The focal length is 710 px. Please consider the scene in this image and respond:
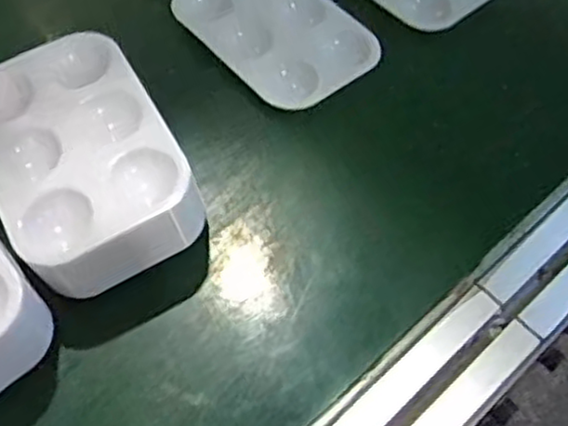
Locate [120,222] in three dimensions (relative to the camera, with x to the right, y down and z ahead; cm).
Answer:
(-7.7, 0.4, 33.3)

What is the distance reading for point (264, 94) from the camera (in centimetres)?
40.9

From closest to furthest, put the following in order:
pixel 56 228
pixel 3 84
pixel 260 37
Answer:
pixel 56 228 → pixel 3 84 → pixel 260 37

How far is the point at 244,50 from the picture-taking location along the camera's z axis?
42.5 centimetres

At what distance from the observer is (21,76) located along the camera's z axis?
0.36 meters

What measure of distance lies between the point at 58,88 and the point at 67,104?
1.2 centimetres

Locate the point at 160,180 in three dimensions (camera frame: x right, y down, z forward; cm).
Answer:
(-5.9, -1.6, 33.6)

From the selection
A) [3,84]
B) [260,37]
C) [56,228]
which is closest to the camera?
[56,228]

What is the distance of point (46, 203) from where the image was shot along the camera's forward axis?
32.9 centimetres

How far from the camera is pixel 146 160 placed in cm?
34.0

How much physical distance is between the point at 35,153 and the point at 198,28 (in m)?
0.14

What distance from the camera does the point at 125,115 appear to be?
1.155 feet

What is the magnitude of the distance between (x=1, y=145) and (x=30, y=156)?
0.02 meters

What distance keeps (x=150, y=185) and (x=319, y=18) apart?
0.584 feet

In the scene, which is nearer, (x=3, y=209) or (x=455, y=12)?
(x=3, y=209)

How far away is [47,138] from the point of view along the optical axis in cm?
34.9

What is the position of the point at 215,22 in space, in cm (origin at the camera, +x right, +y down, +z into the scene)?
(-4.3, -11.8, 43.1)

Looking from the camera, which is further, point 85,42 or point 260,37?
point 260,37

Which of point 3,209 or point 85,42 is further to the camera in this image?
point 85,42

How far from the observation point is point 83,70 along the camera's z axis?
36.4 cm

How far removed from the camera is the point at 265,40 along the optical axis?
0.43 meters

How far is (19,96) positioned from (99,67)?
0.04 m
